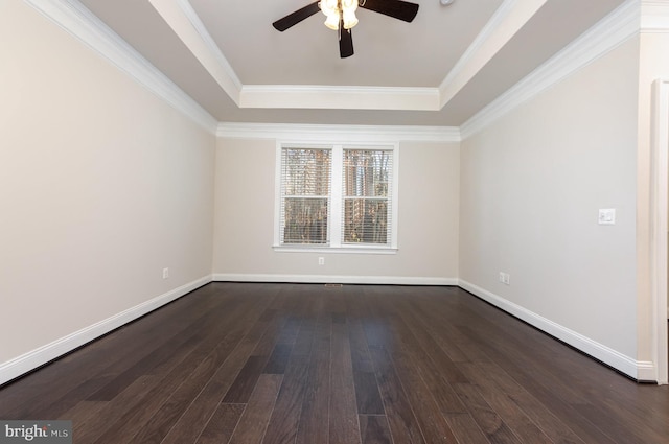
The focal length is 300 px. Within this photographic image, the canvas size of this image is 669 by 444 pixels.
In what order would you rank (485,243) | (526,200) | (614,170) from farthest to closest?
(485,243) > (526,200) > (614,170)

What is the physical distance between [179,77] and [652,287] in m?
4.42

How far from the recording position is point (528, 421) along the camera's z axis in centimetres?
149

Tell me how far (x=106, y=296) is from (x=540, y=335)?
381 cm

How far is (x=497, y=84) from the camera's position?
323 centimetres

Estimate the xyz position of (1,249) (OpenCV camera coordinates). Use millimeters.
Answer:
(-1914, 156, 1725)

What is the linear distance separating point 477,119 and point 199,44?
3.52 m

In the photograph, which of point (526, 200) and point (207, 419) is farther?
point (526, 200)

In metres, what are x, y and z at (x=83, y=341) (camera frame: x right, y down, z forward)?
(-1.92, 0.91, 2.29)

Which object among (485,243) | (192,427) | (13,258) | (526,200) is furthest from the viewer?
(485,243)

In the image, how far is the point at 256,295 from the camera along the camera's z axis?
13.1ft

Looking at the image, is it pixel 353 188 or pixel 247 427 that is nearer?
pixel 247 427

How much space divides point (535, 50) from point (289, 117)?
2.98m

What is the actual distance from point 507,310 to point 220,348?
302 cm

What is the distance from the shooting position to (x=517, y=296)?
3197 millimetres

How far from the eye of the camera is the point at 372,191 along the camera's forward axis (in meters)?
4.89

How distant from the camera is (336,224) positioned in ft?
15.8

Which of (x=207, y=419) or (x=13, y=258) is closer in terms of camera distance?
(x=207, y=419)

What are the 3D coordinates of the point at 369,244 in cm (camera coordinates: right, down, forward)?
(56, 37, 483)

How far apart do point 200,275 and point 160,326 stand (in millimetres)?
1636

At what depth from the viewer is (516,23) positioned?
92.7 inches

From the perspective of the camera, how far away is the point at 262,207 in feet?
15.6

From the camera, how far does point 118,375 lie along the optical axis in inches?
73.5
